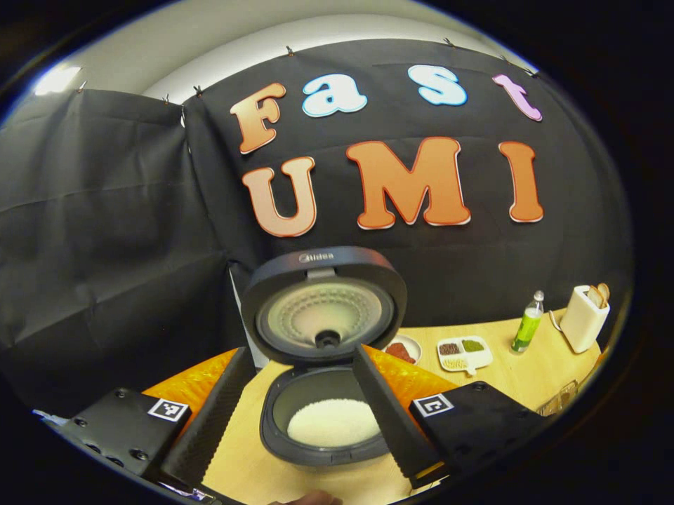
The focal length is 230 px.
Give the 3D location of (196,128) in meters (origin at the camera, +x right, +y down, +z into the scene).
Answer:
(-0.666, -0.728, 0.799)

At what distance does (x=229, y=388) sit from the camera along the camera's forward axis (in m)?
0.090

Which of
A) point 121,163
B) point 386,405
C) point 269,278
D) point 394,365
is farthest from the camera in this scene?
point 121,163

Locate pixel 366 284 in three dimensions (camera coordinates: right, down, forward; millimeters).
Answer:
(37, 44, 271)

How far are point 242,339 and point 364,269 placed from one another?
1039mm

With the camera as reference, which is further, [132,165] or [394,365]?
[132,165]

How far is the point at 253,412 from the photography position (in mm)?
380

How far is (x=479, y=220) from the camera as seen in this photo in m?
0.565

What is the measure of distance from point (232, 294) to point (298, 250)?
1.559 ft

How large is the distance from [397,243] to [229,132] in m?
0.870

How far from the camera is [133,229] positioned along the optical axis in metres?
0.525

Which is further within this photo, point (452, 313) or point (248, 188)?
point (248, 188)

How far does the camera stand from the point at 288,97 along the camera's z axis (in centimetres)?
66.3

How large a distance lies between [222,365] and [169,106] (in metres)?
1.367

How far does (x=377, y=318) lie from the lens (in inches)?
12.88

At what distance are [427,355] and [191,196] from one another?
1.145m

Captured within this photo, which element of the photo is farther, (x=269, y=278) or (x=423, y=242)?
(x=423, y=242)

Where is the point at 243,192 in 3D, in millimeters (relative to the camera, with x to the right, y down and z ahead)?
(-392, -299, 876)

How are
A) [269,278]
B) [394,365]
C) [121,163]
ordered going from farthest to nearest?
[121,163], [269,278], [394,365]

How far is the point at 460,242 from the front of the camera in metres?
0.604

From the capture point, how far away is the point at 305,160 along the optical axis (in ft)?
2.335

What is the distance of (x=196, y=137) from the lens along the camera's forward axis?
80.9 cm

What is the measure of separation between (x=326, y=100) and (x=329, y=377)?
36.06 inches
